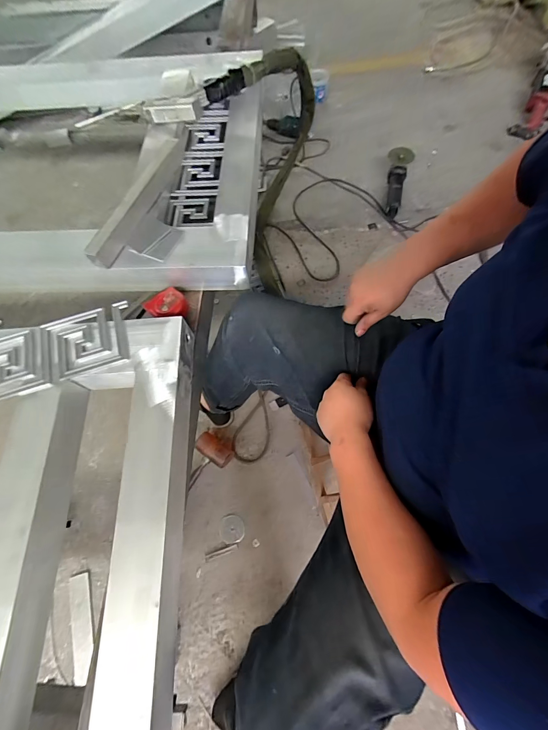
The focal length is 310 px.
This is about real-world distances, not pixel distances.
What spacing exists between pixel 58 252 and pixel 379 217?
1205mm

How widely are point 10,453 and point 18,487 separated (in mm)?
62

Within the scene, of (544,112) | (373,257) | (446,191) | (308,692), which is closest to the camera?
(308,692)

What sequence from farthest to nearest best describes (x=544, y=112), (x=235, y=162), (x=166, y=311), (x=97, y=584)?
(x=544, y=112) → (x=97, y=584) → (x=235, y=162) → (x=166, y=311)

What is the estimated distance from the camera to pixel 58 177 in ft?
5.384

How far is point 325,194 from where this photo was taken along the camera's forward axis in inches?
57.08

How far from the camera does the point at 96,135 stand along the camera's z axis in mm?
1680

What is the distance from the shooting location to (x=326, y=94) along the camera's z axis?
6.076 feet

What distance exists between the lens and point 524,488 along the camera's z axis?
7.85 inches

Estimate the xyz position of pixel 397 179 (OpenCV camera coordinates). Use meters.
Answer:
(0.541, -0.808, 1.372)

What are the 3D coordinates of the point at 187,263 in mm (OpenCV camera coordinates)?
(-161, -189, 594)

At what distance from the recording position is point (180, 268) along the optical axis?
598 mm

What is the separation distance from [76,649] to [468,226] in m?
1.262

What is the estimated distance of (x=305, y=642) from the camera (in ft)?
1.191

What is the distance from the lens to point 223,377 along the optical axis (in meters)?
0.699

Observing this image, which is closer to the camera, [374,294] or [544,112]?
[374,294]

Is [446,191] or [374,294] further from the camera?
[446,191]

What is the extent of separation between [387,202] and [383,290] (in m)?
1.091

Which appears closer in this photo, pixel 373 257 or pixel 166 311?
pixel 166 311

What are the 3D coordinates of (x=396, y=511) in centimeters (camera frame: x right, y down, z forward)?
(13.8, 16.5, 33.9)

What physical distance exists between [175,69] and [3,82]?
50.0 centimetres

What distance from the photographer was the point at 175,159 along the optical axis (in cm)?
74.9

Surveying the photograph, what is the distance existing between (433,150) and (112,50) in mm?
1564
